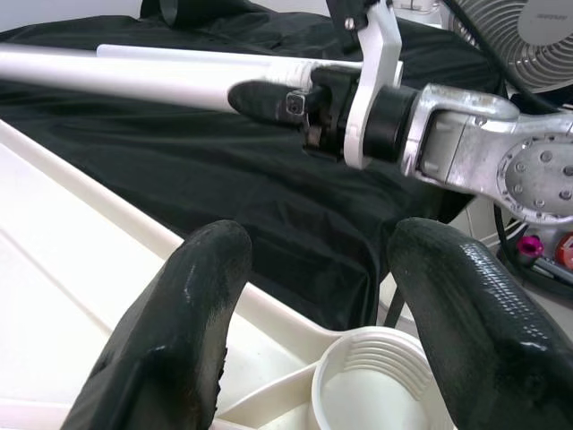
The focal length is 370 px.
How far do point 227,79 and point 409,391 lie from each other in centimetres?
21.3

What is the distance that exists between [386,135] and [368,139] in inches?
0.40

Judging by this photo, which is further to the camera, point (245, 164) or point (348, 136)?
point (245, 164)

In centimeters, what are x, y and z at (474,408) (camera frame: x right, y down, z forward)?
(3.3, 3.5, 6.4)

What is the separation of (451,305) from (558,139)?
15.8 centimetres

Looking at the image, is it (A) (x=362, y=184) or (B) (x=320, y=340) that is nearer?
(B) (x=320, y=340)

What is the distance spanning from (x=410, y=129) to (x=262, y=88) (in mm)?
89

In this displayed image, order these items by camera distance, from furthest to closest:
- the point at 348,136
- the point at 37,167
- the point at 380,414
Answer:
the point at 37,167
the point at 348,136
the point at 380,414

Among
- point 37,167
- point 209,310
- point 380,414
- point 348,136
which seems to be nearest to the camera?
point 209,310

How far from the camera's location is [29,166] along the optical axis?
297mm

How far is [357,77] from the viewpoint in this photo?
20.5cm

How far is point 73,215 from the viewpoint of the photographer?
246mm

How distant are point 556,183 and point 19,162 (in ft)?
1.253

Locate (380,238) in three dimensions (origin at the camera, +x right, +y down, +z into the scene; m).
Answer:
(0.066, 0.017, 0.267)

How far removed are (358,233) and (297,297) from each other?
8.1 centimetres

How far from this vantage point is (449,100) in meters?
0.194

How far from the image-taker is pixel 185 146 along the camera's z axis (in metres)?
0.359

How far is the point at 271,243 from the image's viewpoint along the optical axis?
0.261 meters

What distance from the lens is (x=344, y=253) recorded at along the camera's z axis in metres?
0.257

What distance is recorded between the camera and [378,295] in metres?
0.231

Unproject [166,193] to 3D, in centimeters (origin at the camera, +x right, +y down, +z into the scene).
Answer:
(-10.3, -1.8, 30.2)

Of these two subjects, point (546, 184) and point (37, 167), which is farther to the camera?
point (37, 167)

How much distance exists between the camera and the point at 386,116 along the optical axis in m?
0.203
